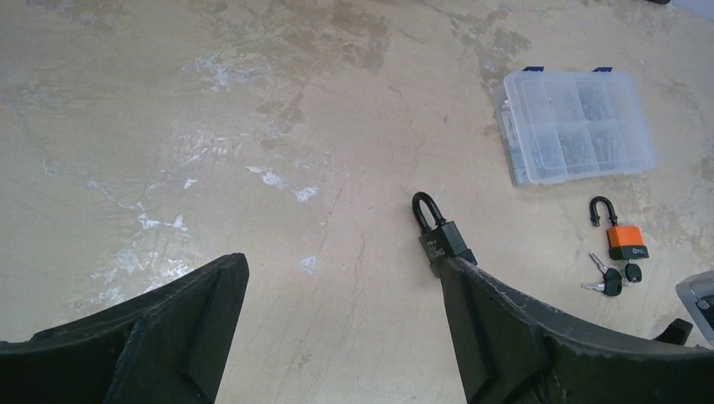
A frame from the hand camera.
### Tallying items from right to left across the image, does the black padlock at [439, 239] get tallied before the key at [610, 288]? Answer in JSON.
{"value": "no"}

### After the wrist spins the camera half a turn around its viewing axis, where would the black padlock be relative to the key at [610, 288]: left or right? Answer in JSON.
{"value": "right"}

